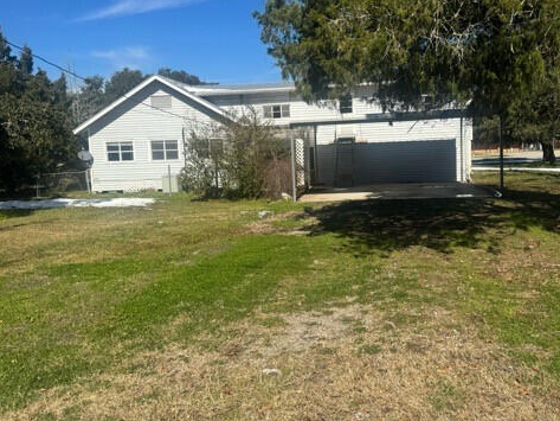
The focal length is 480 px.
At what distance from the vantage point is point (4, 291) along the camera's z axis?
666 centimetres

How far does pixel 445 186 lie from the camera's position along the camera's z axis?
18.9m

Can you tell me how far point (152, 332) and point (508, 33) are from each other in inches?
218

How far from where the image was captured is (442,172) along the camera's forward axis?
21.6m

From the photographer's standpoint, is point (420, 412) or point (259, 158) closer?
point (420, 412)

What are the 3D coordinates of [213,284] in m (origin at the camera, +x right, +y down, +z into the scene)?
(-0.85, 0.94, 6.36)

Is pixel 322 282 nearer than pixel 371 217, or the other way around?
pixel 322 282

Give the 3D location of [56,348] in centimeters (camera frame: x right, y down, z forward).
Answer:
(-200, 123, 455)

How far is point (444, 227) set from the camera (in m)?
9.81

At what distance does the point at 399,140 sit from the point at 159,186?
37.2ft

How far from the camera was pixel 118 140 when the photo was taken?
901 inches

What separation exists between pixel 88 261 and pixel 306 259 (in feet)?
12.1

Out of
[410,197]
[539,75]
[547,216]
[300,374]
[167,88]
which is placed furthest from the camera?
[167,88]

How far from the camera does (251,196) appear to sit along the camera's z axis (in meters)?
17.3

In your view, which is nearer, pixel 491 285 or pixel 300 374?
pixel 300 374

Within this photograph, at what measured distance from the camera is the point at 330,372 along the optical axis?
3.71m

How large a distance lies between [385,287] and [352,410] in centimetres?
281

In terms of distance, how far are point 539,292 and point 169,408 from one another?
4.18 meters

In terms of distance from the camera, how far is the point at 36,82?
48.2 meters

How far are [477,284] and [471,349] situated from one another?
2044 millimetres

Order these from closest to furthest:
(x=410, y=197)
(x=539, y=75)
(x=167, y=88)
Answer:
(x=539, y=75) < (x=410, y=197) < (x=167, y=88)

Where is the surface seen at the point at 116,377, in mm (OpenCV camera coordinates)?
(-1245, 1275, 3866)

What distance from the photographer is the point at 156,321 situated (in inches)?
199
